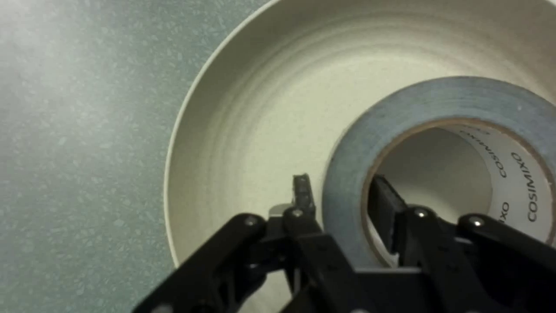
**Question:** what depth is the plate at (269, 131) at
Tell me briefly.
**Answer:** Approximately 20.3 centimetres.

**Question:** 60 centimetres: is the point at (32, 67) farther than that from the camera?
**Answer:** No.

**Question:** What's the depth to the point at (108, 151)? Answer in a sentence.
**Answer:** The depth is 22.8 centimetres.

**Question:** For this image, is the camera closer to the point at (394, 64) or not, when compared with the point at (31, 119)?
**Answer:** Yes.

**Question:** Who's closer to the camera, the point at (392, 161) or the point at (80, 276)? Answer in a sentence.
**Answer:** The point at (392, 161) is nearer.

